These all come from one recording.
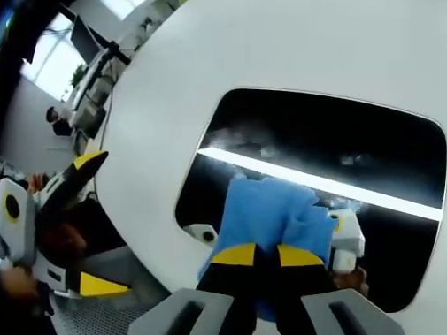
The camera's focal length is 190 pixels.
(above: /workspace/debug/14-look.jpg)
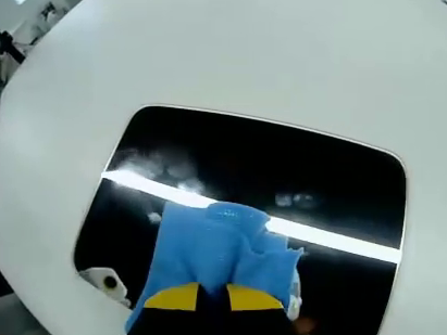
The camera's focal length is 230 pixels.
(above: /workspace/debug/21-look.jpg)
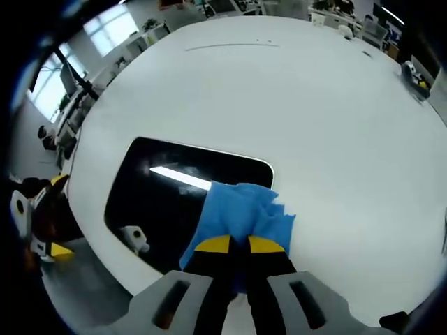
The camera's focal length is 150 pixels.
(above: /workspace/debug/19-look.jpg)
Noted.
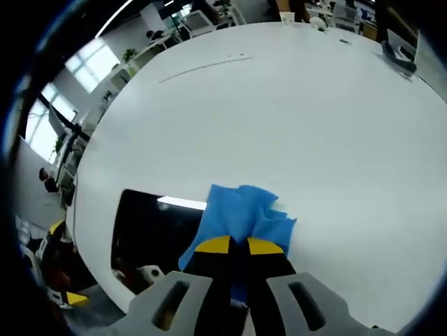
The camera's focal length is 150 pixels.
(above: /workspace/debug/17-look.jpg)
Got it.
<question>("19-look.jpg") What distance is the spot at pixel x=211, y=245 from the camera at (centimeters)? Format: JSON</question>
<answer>{"value_cm": 9.1}</answer>
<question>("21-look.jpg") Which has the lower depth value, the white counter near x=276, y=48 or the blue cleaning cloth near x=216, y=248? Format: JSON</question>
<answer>{"value": "blue cleaning cloth"}</answer>
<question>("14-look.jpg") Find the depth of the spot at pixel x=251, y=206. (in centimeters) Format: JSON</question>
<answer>{"value_cm": 12.1}</answer>
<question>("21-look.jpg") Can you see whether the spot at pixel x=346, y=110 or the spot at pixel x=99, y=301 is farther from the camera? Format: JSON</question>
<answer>{"value": "spot at pixel x=346, y=110"}</answer>
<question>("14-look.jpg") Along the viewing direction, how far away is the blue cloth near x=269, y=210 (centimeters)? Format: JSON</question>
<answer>{"value_cm": 11.1}</answer>
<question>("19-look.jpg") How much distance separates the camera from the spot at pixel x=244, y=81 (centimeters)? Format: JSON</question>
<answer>{"value_cm": 21.7}</answer>
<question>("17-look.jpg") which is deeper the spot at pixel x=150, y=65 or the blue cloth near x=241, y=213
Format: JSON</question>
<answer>{"value": "spot at pixel x=150, y=65"}</answer>
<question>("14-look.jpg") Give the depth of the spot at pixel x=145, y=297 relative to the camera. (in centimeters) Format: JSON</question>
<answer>{"value_cm": 17.7}</answer>
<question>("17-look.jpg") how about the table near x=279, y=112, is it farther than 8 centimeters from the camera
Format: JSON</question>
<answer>{"value": true}</answer>
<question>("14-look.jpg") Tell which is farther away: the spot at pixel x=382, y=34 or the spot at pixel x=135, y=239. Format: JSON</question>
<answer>{"value": "spot at pixel x=135, y=239"}</answer>
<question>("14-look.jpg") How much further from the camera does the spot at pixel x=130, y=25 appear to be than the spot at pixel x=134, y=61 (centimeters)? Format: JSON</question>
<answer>{"value_cm": 258.6}</answer>
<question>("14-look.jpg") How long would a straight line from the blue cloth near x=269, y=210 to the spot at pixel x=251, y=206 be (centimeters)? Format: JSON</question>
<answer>{"value_cm": 1.4}</answer>
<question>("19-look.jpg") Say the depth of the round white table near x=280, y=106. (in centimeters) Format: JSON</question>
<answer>{"value_cm": 18.5}</answer>
